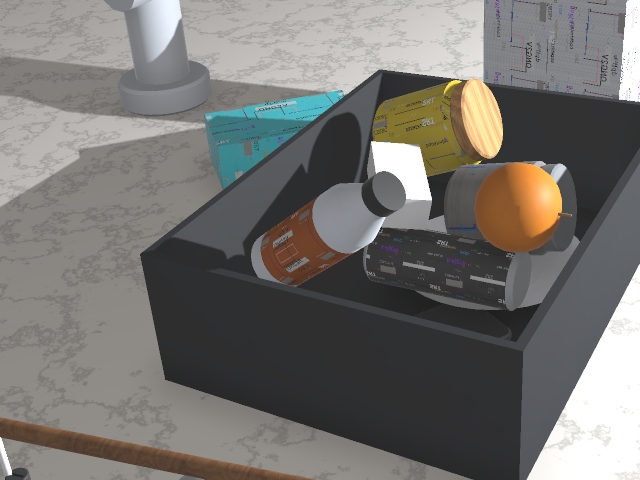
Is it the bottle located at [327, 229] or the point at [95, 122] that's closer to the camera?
The bottle located at [327, 229]

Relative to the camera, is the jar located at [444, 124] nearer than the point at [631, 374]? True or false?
False

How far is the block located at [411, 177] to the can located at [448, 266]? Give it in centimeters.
Around 9.1 cm

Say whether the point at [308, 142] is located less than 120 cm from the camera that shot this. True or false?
True

